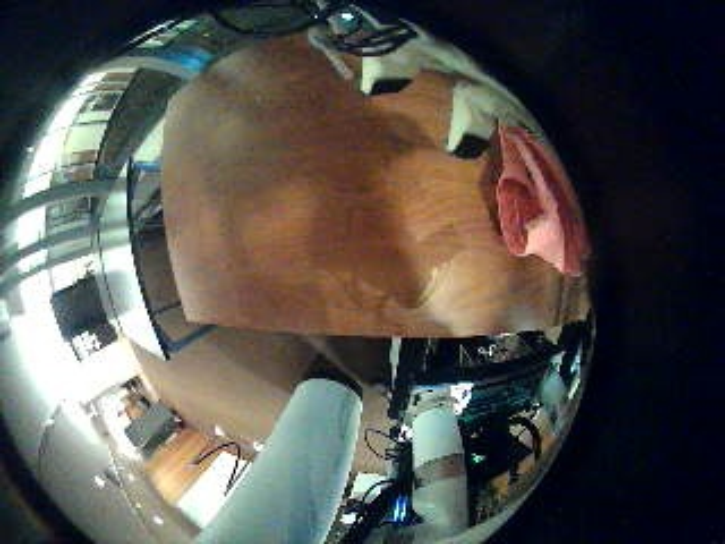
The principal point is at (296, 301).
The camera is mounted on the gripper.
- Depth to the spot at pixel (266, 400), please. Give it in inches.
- Around 65.3 in.
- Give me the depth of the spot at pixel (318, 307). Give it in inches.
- About 8.6 in.
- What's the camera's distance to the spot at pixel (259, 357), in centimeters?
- Its depth is about 143.3 cm.
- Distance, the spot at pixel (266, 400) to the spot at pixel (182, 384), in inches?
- 82.6 in
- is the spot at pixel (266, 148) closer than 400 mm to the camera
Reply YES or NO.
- YES
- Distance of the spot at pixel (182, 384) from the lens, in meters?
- Approximately 2.621 m.
